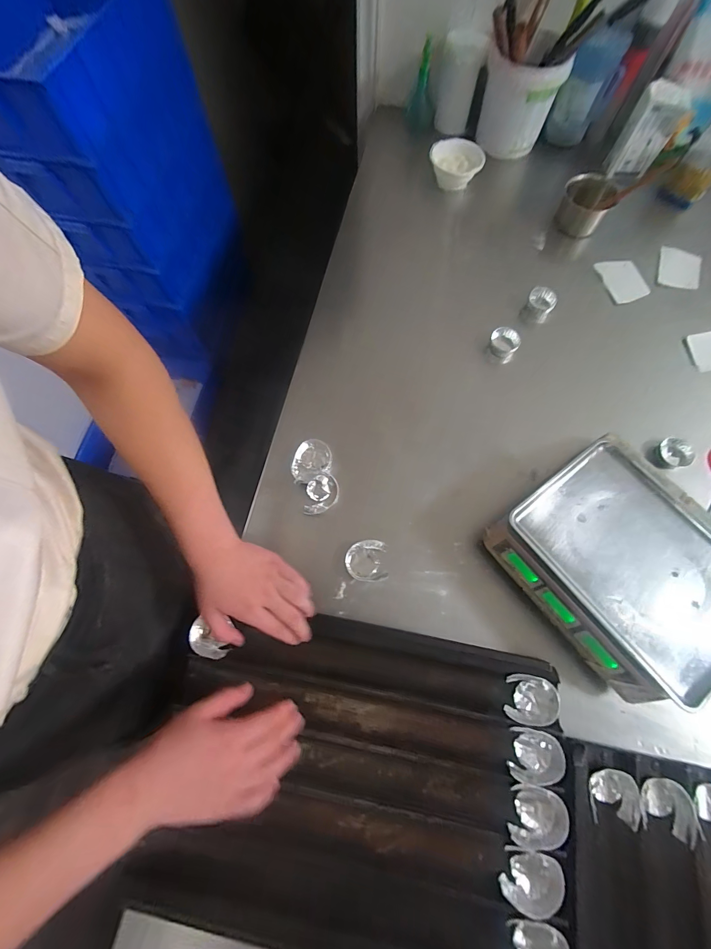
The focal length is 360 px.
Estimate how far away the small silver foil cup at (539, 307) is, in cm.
85.6
